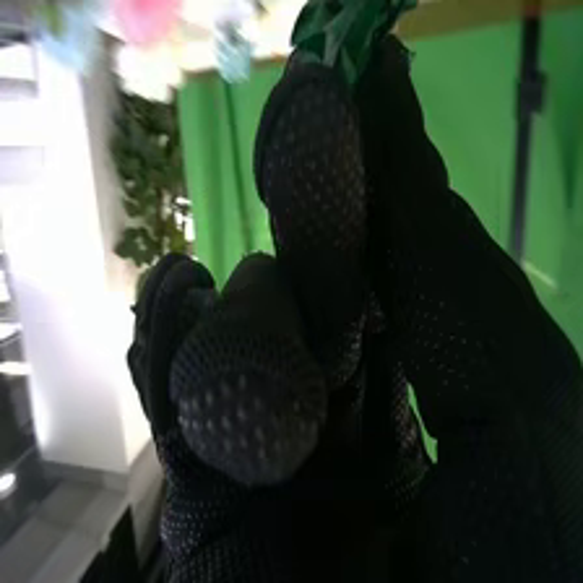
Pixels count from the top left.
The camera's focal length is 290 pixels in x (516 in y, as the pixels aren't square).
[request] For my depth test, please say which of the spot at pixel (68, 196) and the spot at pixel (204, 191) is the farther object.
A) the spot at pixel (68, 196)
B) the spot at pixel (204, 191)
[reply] A
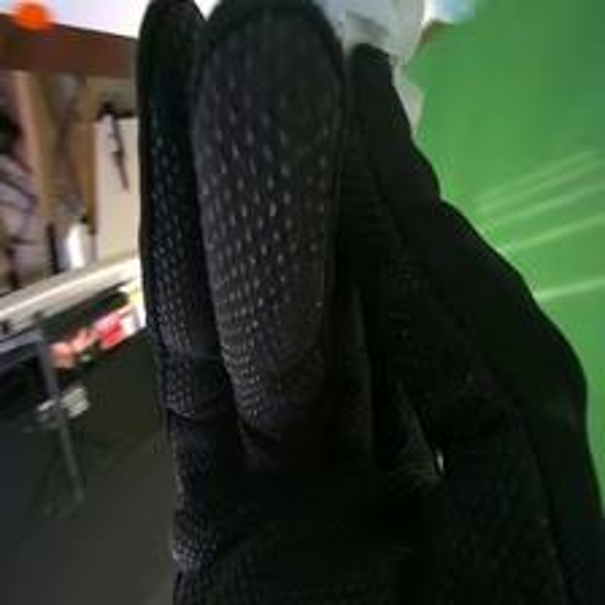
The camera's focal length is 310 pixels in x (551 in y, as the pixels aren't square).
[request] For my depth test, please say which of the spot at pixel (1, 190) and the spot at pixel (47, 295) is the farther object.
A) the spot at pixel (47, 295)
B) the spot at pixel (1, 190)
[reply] B
